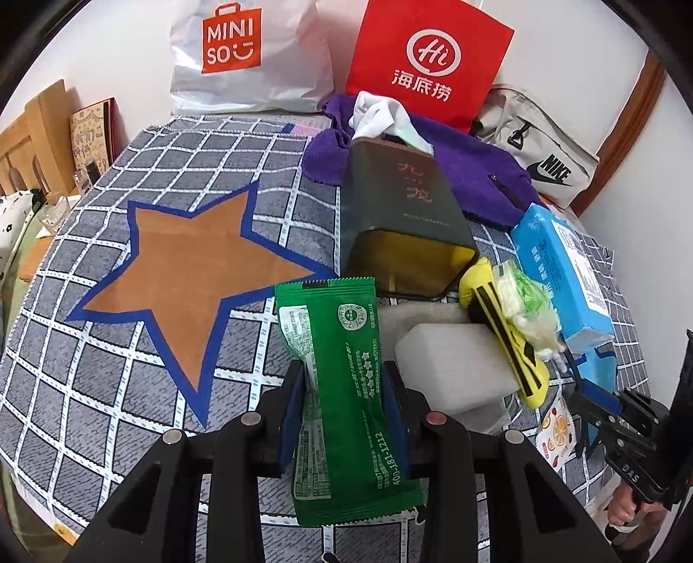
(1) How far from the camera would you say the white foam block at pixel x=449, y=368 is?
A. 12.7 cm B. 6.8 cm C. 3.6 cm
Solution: A.
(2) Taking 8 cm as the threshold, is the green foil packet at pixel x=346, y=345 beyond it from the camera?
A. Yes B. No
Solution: A.
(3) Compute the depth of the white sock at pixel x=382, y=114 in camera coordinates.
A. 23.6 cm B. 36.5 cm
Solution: A.
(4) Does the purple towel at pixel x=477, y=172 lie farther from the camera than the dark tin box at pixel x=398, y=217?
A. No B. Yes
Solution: B.
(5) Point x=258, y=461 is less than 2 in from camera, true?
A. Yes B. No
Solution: B.
